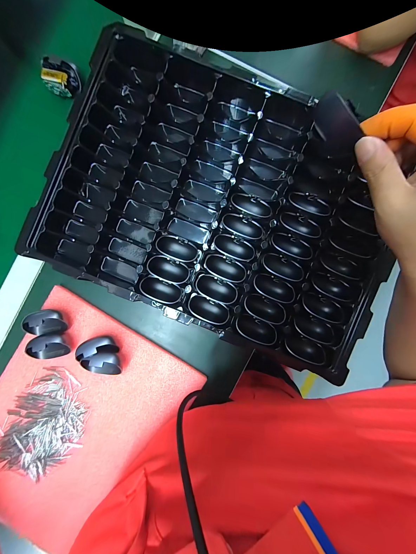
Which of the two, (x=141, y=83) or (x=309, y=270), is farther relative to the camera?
(x=141, y=83)

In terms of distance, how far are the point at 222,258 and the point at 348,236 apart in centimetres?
17.7

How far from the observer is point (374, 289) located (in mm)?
258

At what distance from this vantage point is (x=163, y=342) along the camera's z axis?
30.2 cm

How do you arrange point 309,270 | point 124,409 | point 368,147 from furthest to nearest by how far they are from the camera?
point 124,409
point 309,270
point 368,147

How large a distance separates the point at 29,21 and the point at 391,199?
846 mm

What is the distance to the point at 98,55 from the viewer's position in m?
0.262

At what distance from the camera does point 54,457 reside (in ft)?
0.969

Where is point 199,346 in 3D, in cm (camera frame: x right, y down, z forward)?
(-1.2, 10.4, 29.9)

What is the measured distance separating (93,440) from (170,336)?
0.634ft

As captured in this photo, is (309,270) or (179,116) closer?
(309,270)

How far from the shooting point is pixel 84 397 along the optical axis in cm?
29.7

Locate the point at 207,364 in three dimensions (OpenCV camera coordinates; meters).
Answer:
(-0.001, 0.132, 0.298)

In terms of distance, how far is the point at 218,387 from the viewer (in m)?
0.299

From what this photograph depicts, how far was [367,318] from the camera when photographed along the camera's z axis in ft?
0.843

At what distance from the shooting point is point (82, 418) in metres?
0.295

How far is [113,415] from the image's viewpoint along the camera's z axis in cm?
29.9

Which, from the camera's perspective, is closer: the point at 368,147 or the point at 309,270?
the point at 368,147

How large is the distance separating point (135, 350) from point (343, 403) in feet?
0.862

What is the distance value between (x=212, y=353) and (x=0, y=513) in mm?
381

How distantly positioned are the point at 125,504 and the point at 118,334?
0.582 feet

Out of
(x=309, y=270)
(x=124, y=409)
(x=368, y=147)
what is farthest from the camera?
(x=124, y=409)

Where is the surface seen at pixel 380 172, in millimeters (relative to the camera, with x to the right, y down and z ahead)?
(139, -84, 160)
